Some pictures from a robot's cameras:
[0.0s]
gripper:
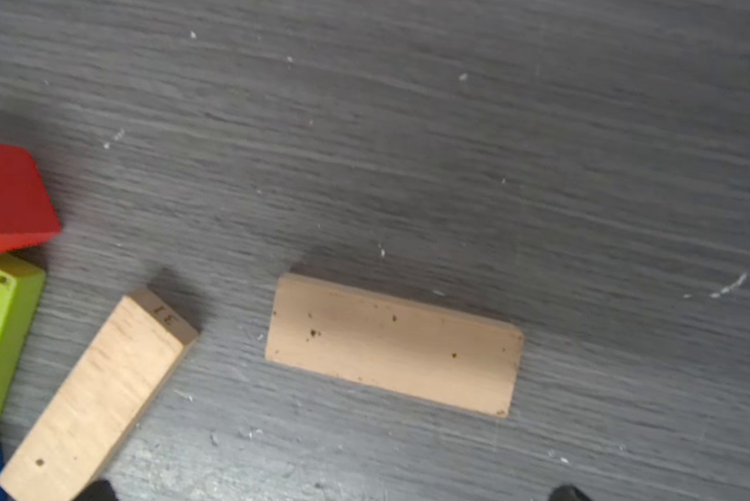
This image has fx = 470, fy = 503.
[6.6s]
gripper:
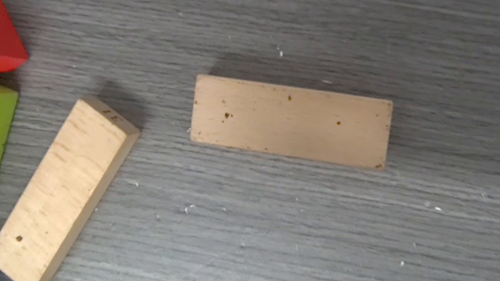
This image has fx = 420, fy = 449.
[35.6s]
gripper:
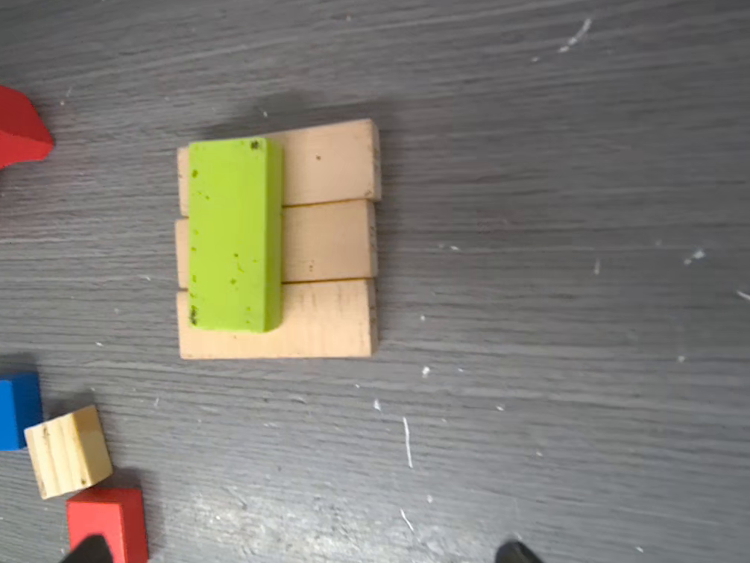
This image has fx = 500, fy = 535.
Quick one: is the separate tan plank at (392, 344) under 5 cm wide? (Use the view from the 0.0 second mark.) yes
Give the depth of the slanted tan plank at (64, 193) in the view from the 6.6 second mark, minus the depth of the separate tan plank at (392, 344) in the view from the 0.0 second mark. 2.9 cm
